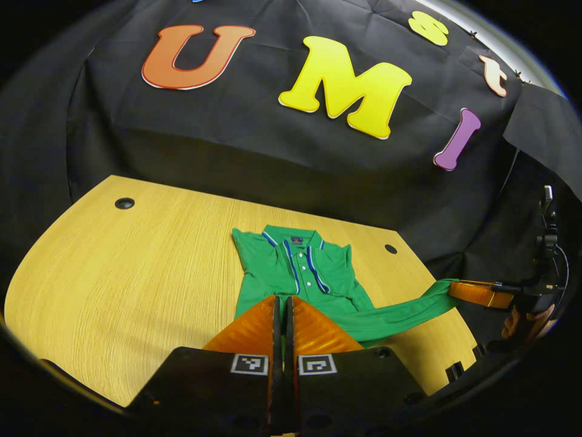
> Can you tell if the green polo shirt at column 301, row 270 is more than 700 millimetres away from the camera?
No
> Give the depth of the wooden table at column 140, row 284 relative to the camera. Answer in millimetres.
227 millimetres
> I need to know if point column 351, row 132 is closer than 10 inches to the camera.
No
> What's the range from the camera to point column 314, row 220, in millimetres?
589 millimetres
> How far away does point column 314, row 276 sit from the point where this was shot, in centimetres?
37.3 centimetres
